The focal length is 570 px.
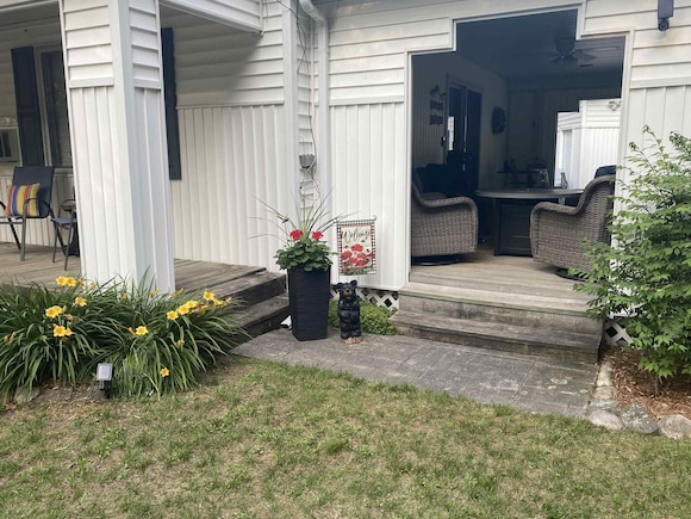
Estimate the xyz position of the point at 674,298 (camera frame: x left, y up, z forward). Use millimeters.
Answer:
(-1882, -224, 3194)

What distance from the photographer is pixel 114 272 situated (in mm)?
3987

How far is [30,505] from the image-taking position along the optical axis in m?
2.43

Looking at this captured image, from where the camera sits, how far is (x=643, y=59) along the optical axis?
3.77 meters

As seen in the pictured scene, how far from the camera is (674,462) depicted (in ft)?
8.52

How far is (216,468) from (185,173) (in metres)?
3.49

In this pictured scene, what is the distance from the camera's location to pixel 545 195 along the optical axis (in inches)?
223

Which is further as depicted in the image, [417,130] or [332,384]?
[417,130]

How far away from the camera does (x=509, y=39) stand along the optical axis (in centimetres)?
688

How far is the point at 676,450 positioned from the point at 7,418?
3.50m

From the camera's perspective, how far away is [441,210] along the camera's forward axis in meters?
5.21

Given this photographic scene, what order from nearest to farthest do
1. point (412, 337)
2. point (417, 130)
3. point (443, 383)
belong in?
point (443, 383) → point (412, 337) → point (417, 130)

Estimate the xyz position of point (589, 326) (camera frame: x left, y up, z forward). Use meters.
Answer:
(-1.72, -0.47, 3.96)

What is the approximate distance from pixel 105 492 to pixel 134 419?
662mm

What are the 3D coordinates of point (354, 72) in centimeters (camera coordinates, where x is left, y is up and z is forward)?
(-8, 161, 483)

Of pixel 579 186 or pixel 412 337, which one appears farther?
pixel 579 186

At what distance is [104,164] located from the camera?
3.87 meters

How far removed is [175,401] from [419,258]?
290 centimetres

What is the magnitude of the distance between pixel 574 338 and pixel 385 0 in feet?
9.98

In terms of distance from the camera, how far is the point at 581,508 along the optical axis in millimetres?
2303

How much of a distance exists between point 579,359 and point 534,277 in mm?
1172

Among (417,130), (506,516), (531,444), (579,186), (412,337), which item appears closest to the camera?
(506,516)

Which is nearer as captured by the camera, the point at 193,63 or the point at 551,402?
the point at 551,402
